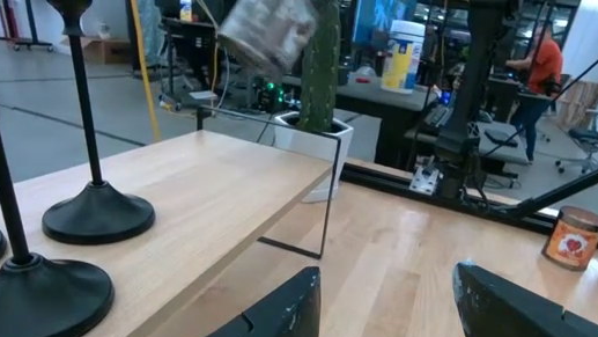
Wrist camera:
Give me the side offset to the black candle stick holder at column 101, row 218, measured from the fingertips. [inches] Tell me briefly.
7.1 in left, roughly.
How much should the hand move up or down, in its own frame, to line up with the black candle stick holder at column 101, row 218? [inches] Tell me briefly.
The gripper should go 1.4 in down.
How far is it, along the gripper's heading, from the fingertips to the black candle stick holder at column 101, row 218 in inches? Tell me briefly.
That'd be 5.6 in.
